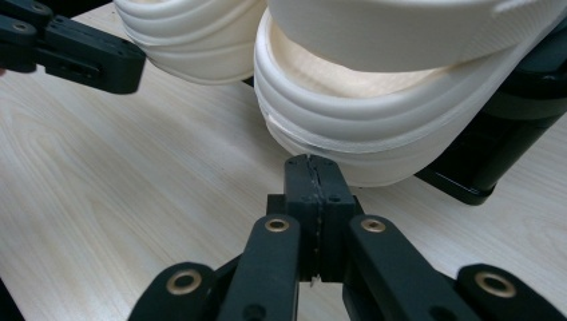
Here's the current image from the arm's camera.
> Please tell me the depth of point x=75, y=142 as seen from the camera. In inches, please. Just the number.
10.4
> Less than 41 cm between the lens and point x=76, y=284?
yes
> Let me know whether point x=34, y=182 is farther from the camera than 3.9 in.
yes
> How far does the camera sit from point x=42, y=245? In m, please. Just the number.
0.205
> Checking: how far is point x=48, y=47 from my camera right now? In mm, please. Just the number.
131
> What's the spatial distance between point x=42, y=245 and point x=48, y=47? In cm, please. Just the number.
14.9
